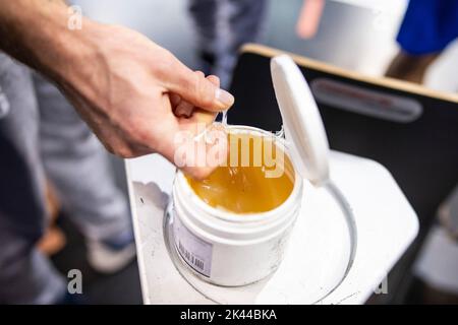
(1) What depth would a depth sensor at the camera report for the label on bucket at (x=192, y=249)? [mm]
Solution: 580
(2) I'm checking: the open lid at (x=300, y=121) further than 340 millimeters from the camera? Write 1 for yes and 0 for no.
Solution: 1
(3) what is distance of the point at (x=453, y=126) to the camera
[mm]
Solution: 734
